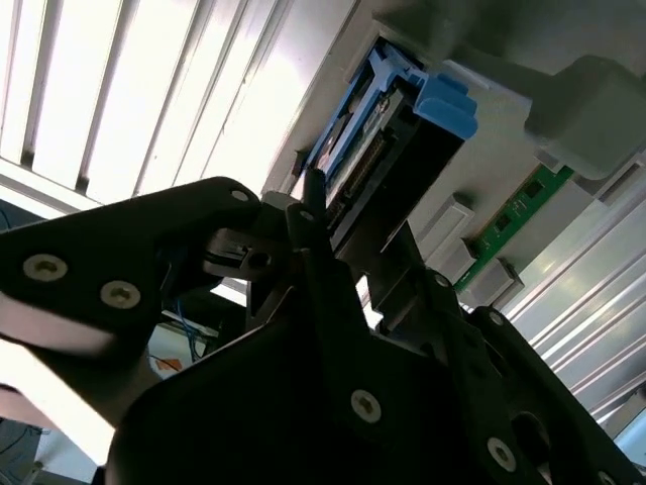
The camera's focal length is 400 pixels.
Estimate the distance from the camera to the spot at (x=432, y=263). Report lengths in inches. 11.9in
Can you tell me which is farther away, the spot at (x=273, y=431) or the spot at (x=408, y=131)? The spot at (x=408, y=131)
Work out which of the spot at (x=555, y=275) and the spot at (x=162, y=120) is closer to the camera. The spot at (x=162, y=120)
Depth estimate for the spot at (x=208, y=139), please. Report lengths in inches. 10.8in
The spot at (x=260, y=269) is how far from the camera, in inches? 4.5in
